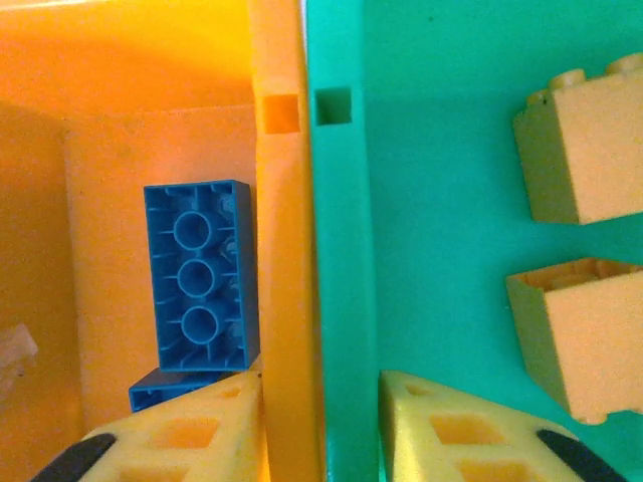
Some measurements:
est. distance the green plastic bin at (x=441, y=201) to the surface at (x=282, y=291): 4 inches
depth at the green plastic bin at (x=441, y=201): 6 inches
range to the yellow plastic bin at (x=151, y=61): 4 inches
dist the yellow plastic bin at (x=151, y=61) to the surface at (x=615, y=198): 5 inches
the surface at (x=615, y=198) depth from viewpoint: 4 inches
